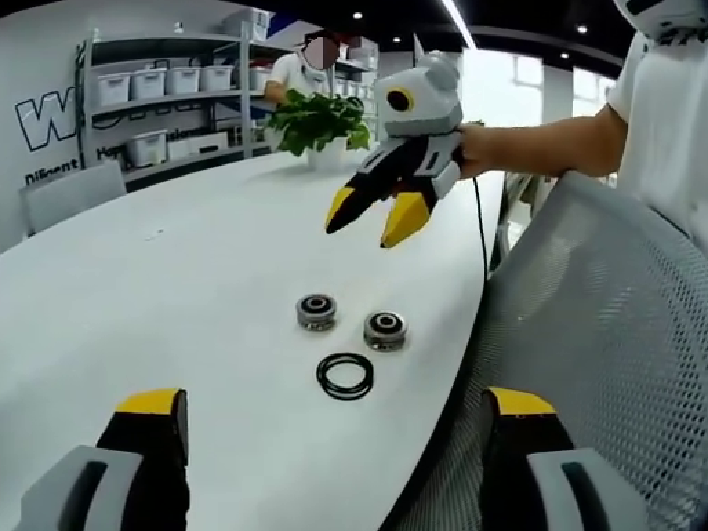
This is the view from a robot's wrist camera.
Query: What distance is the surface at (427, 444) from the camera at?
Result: About 7.1 inches from the camera.
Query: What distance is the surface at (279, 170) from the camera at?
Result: About 40.9 inches from the camera.
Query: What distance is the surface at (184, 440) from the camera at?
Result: About 3.0 inches from the camera.
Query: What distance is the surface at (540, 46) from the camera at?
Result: About 130.4 inches from the camera.
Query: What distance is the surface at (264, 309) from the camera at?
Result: About 12.6 inches from the camera.
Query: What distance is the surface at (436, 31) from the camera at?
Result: About 154.1 inches from the camera.
